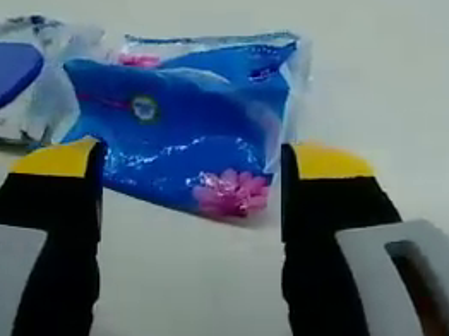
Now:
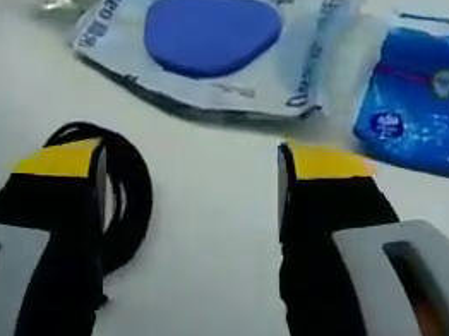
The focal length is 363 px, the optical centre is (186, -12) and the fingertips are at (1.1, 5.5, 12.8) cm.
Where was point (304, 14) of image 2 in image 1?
[58, 52]
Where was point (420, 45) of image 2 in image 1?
[104, 75]
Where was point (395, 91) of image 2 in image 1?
[100, 117]
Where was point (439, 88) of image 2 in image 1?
[140, 113]
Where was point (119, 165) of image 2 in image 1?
out of view
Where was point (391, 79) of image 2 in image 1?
[97, 106]
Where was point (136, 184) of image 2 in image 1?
out of view
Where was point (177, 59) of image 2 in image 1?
out of view
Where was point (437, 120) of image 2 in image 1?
[145, 146]
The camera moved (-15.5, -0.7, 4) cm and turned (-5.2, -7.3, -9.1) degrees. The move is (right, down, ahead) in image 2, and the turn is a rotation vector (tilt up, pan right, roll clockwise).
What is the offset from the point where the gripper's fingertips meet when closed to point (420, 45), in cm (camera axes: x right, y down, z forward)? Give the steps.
In image 1: (104, 75)
Lens distortion: too large to triangulate
Estimated depth ≈ 16.4 cm
Right of the camera ≈ 12.6 cm
Down from the camera ≈ 3.1 cm
Offset = (right, down, depth) - fingertips = (12.6, 3.1, 16.4) - (1.1, 5.5, 12.8) = (11.5, -2.4, 3.6) cm
Between the fingers? no
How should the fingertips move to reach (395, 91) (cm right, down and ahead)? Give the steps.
In image 1: (100, 117)
Lens distortion: too large to triangulate
Estimated depth ≈ 17.7 cm
Right of the camera ≈ 11.9 cm
Down from the camera ≈ 5.9 cm
Offset = (right, down, depth) - fingertips = (11.9, 5.9, 17.7) - (1.1, 5.5, 12.8) = (10.8, 0.4, 4.9) cm
Between the fingers? no
